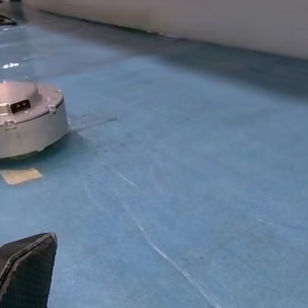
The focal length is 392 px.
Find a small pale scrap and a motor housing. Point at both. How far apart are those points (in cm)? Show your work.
Small pale scrap: at (21, 176), depth ~ 28.9 cm
Motor housing: at (6, 121), depth ~ 28.7 cm
Gap in the image plane ~ 4.2 cm
Depth gap = 28.9 - 28.7 = 0.2 cm
Total distance = sqrt(gap in the image plane**2 + depth gap**2) = sqrt(4.2**2 + 0.2**2) = 4.2 cm
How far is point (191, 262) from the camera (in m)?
0.20
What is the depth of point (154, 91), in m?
0.44
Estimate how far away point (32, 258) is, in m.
0.08
